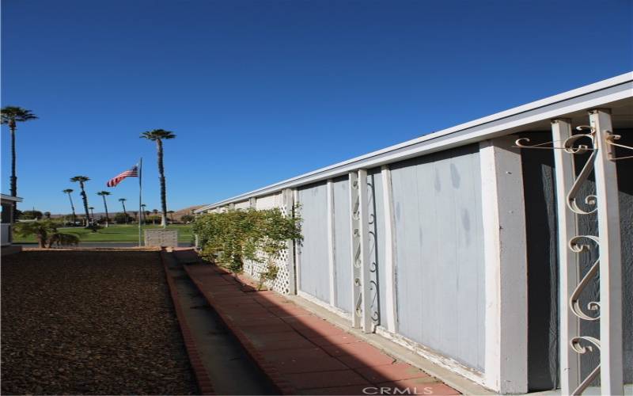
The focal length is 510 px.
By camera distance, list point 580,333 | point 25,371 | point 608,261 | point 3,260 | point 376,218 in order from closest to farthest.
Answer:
point 608,261
point 580,333
point 25,371
point 376,218
point 3,260

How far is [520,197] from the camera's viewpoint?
4.09 metres

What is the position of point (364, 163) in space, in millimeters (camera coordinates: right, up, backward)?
(590, 424, -6348)

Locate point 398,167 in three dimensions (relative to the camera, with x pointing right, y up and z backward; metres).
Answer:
(0.93, 0.35, -5.87)

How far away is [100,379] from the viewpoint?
4715 mm

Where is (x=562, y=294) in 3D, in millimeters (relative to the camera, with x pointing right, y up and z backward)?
(1601, -624, -3344)

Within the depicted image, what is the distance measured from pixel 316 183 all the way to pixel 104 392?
5.30 metres

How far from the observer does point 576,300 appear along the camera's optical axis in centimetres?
325

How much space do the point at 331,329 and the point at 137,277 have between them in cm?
802

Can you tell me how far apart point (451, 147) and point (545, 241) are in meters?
1.17

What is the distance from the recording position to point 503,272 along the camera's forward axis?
4039 mm

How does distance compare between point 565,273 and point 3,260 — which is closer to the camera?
point 565,273

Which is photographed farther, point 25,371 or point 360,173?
point 360,173

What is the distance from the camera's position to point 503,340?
400cm

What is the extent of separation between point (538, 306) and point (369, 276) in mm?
2708

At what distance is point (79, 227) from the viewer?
7494cm

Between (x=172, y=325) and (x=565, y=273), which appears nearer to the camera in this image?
(x=565, y=273)

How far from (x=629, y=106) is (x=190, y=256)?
69.1 feet

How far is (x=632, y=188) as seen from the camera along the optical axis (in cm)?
424

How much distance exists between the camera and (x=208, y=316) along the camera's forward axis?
855 cm

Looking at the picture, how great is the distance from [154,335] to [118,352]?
0.93 meters

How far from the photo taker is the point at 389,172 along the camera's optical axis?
607 centimetres

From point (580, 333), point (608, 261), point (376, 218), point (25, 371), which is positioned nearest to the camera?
point (608, 261)
